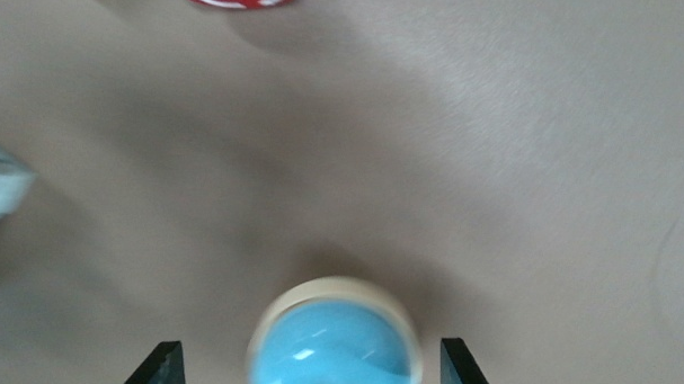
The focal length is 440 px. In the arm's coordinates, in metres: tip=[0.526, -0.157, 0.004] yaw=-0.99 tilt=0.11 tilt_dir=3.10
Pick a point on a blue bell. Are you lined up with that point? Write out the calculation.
Blue bell: at (332, 374)
Going straight down, the gripper lands at: (312, 347)
Gap right in the image ~ 0.009 m
Gap up in the image ~ 0.008 m, ignoring height (the point only appears below the landing spot because of the viewpoint)
Image right, in the arm's axes = (cos(yaw), sin(yaw)) = (cos(-0.99), sin(-0.99)) = (0.549, -0.836)
Image up, in the arm's axes = (-sin(yaw), cos(yaw)) = (0.836, 0.549)
Move = gap right * image right + gap up * image up = 0.009 * (0.549, -0.836) + 0.008 * (0.836, 0.549) = (0.012, -0.003) m
New position = tip + move = (0.526, -0.157) + (0.012, -0.003) = (0.538, -0.160) m
Length of the move = sqrt(0.012**2 + (-0.003)**2) = 0.012 m
Lined up (within 0.02 m)? 0.012 < 0.02, so yes
